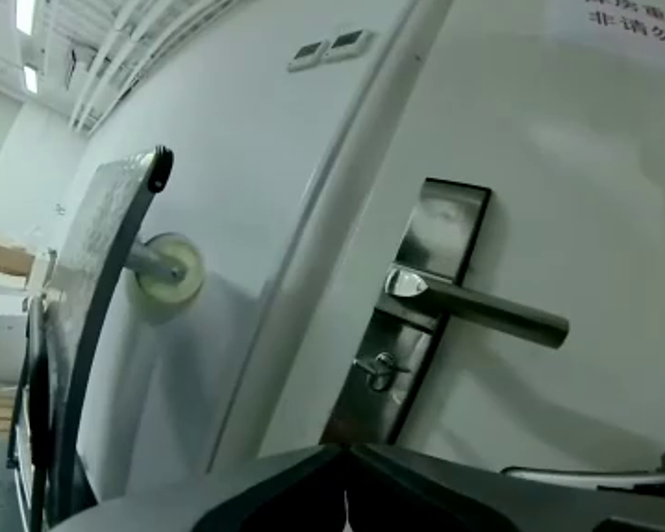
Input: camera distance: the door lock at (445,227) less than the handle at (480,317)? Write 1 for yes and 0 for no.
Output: 0
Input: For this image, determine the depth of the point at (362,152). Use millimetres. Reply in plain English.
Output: The range from the camera to the point at (362,152) is 364 mm.
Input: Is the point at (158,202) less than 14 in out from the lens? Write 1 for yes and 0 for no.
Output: 0
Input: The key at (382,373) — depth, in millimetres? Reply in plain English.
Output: Relative to the camera, the key at (382,373) sits at a depth of 236 mm.
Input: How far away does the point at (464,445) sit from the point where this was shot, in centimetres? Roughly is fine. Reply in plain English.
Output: From the viewpoint of this photo, the point at (464,445) is 19 cm away.
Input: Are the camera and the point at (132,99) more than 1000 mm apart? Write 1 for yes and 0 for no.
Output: 1
